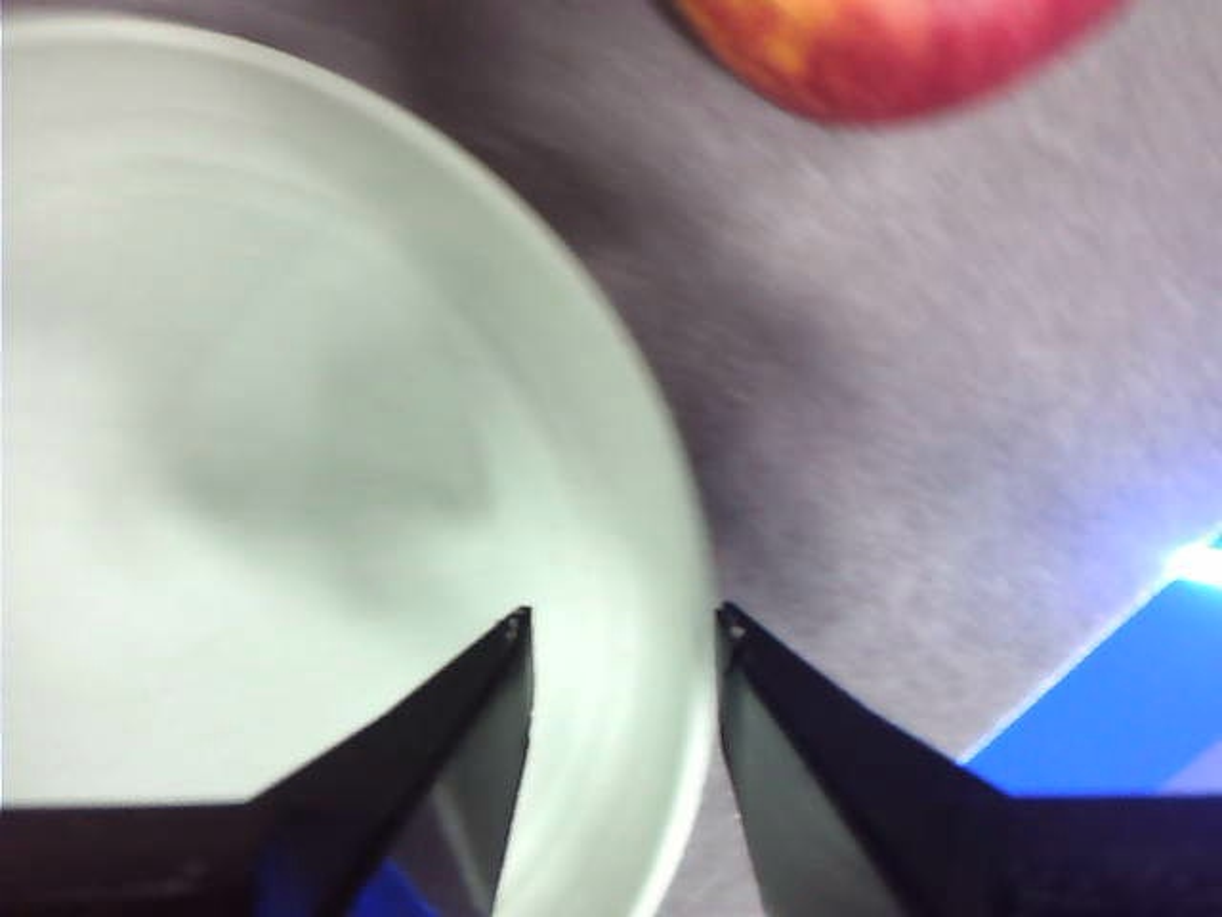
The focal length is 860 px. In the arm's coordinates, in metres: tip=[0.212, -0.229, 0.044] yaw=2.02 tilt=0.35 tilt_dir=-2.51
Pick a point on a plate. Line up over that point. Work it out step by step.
Plate: pixel (333, 419)
Where the gripper would land: (634, 604)
Gap right in the picture ~ -0.056 m
Gap up in the picture ~ 0.035 m
Picture right, in the arm's axes = (cos(yaw), sin(yaw)) = (cos(2.02), sin(2.02)) = (-0.434, 0.901)
Picture up, in the arm's axes = (-sin(yaw), cos(yaw)) = (-0.901, -0.434)
Move = gap right * picture right + gap up * picture up = -0.056 * (-0.434, 0.901) + 0.035 * (-0.901, -0.434) = (-0.007, -0.066) m
Target = tip + move = (0.212, -0.229) + (-0.007, -0.066) = (0.205, -0.295) m
Distance to move = sqrt((-0.007)**2 + (-0.066)**2) = 0.066 m
Lined up before the move (within 0.02 m)? 0.066 >= 0.02, so no
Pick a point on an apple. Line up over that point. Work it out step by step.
Apple: pixel (829, 58)
Where the gripper would land: (634, 604)
Gap right in the picture ~ 0.028 m
Gap up in the picture ~ 0.080 m
Picture right, in the arm's axes = (cos(yaw), sin(yaw)) = (cos(2.02), sin(2.02)) = (-0.434, 0.901)
Picture up, in the arm's axes = (-sin(yaw), cos(yaw)) = (-0.901, -0.434)
Move = gap right * picture right + gap up * picture up = 0.028 * (-0.434, 0.901) + 0.080 * (-0.901, -0.434) = (-0.084, -0.009) m
Target = tip + move = (0.212, -0.229) + (-0.084, -0.009) = (0.128, -0.238) m
Distance to move = sqrt((-0.084)**2 + (-0.009)**2) = 0.084 m
Lined up before the move (within 0.02 m)? 0.084 >= 0.02, so no
